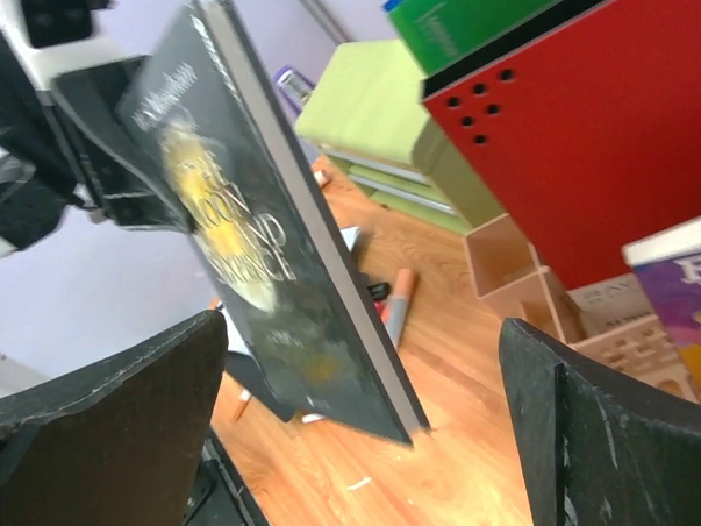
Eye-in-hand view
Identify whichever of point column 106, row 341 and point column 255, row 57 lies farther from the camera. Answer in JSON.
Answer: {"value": "point column 106, row 341"}
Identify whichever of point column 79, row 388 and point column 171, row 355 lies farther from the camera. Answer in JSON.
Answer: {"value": "point column 171, row 355"}
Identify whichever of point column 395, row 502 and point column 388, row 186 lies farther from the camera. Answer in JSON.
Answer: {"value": "point column 388, row 186"}
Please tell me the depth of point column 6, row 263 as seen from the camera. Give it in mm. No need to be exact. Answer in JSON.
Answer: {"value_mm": 848}
